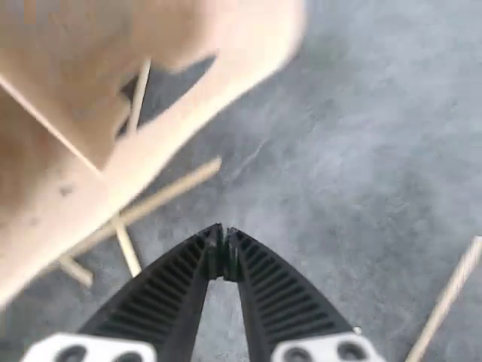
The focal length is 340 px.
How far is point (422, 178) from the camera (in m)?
0.236
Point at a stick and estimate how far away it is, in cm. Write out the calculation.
Pixel: (139, 92)
Opposite edges: (130, 133), (147, 60)
Apparent span = √((147 − 130)² + (133 − 60)²) = 75 px
Actual span ≈ 5.1 cm
Distance from the camera = focal length × actual span ÷ apparent span = 340 × 5.1 ÷ 75 = 23.1 cm
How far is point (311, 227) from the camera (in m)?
0.225
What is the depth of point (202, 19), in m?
0.230
